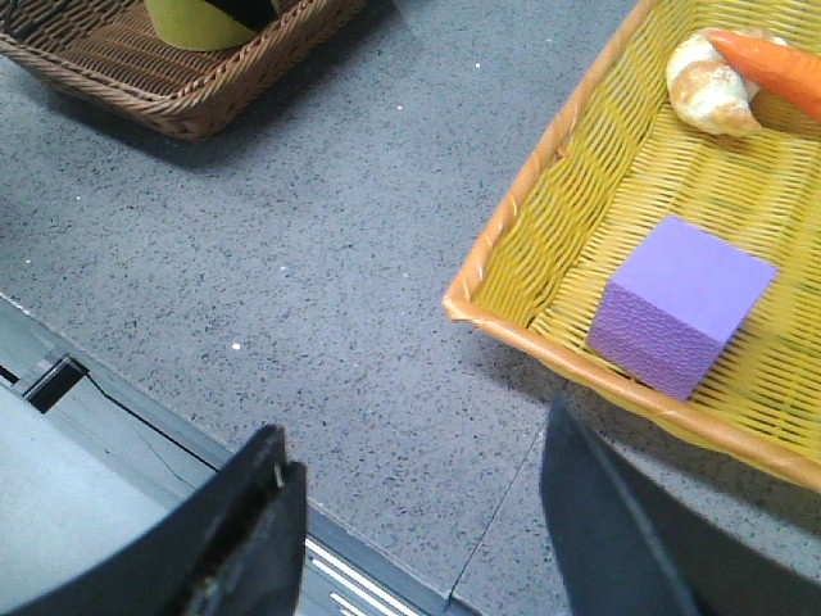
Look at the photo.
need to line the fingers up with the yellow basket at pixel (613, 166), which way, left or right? From what I can see, right.
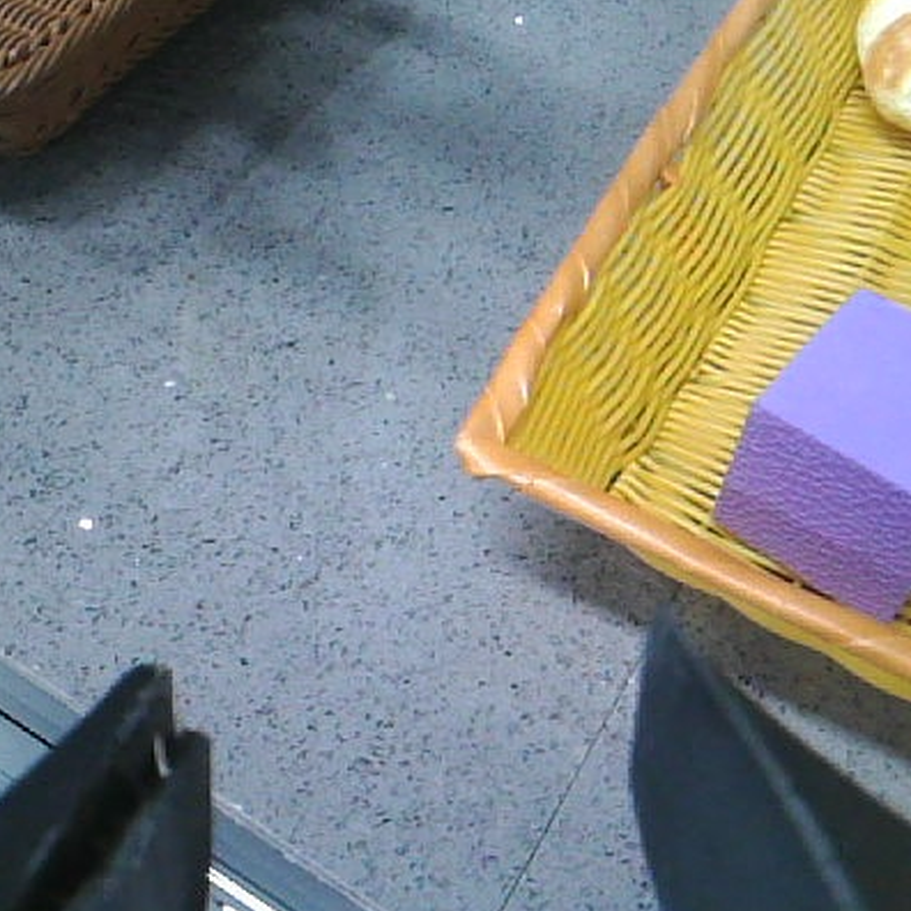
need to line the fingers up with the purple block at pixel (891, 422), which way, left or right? From what I can see, right.
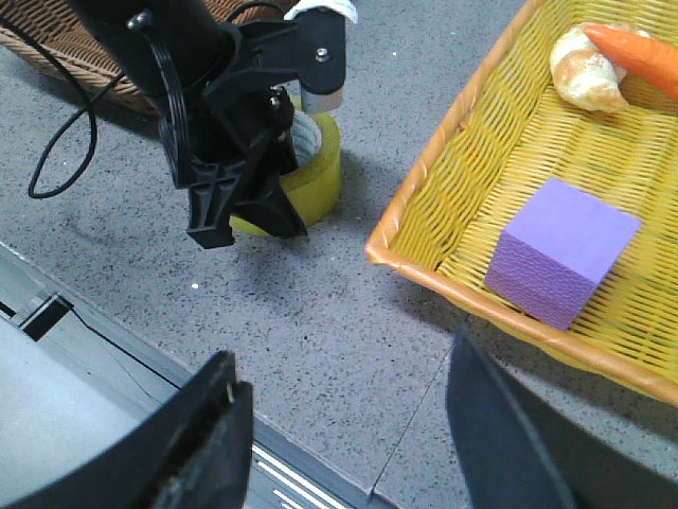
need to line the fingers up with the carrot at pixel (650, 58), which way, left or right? From what I can see, right.
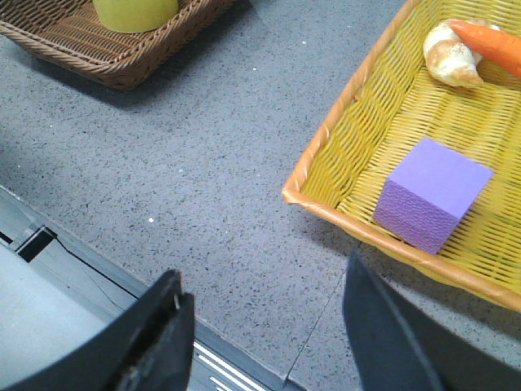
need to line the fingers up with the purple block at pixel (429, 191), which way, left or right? From what I can see, right.
